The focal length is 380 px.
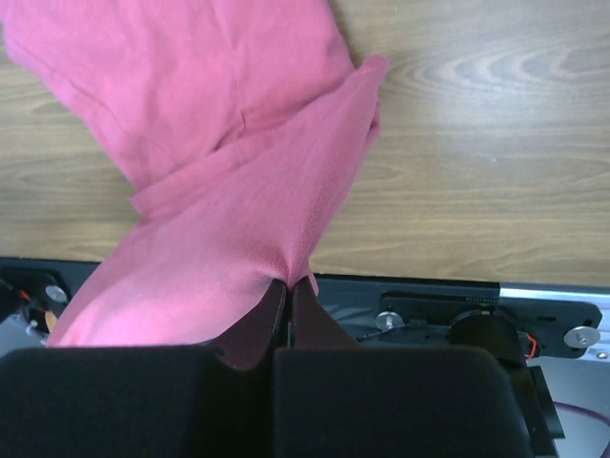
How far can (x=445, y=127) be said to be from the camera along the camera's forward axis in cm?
27.6

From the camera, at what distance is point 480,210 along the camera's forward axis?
1.014 ft

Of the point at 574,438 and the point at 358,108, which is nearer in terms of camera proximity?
the point at 358,108

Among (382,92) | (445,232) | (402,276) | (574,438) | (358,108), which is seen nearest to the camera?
(358,108)

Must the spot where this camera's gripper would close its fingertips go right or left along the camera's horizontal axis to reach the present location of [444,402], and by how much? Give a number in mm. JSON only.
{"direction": "right", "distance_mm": 17}

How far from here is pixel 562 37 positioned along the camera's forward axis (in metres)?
0.231

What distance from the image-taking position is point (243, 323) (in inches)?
3.69

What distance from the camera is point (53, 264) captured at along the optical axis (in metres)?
0.464

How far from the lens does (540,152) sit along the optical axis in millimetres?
272

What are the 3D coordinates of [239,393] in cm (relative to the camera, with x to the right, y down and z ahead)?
(-0.9, 2.1, 4.8)

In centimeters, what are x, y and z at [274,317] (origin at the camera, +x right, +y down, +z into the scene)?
(-0.9, 2.3, 9.8)

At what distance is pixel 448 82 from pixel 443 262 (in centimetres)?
16.2

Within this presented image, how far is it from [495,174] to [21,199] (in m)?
0.480

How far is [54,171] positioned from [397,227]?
346mm

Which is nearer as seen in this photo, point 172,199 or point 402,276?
point 172,199

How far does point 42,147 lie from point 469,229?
41.0 centimetres

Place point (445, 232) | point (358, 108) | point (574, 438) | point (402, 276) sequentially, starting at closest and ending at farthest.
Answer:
point (358, 108), point (445, 232), point (402, 276), point (574, 438)

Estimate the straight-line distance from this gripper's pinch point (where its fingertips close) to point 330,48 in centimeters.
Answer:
17.9

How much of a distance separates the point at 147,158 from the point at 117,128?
3.4cm

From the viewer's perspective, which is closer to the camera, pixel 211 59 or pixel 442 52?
pixel 442 52

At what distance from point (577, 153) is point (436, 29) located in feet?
0.450

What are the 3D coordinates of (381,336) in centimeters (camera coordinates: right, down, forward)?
(8.2, 11.6, 41.1)

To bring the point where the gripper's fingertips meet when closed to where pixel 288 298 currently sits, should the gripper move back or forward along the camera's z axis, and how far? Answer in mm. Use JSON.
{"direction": "back", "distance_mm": 31}

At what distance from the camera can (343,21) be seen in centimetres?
24.9

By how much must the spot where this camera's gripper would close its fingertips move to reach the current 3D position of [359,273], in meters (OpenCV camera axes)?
(0.058, 0.023, 0.226)

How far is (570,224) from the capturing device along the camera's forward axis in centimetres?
30.0

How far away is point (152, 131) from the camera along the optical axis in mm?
318
